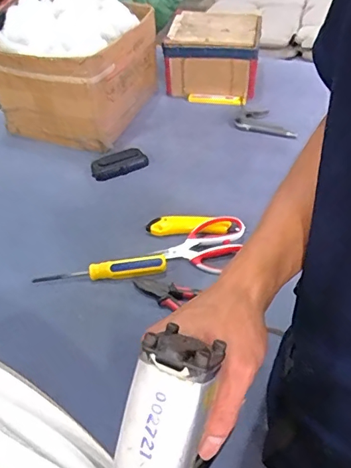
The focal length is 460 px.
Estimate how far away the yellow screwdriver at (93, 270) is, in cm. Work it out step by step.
Edge pixels: (31, 281), (167, 263)
True span parallel to the image plane ≈ 20.4 cm
Apparent span = √((167 − 31)² + (281 − 263)²) = 137 px
Depth = focal length × true span / apparent span = 460 × 20.4 / 137 = 68.5 cm
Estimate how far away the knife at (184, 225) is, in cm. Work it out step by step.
Edge pixels: (145, 227), (233, 223)
True span parallel to the image plane ≈ 14.5 cm
Apparent span = √((233 − 145)² + (227 − 223)²) = 88 px
Depth = focal length × true span / apparent span = 460 × 14.5 / 88 = 75.8 cm
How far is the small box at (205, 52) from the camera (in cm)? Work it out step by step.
Edge pixels: (163, 58), (258, 58)
True span parallel to the image plane ≈ 23.1 cm
Apparent span = 258 − 163 = 95 px
Depth = focal length × true span / apparent span = 460 × 23.1 / 95 = 111.9 cm
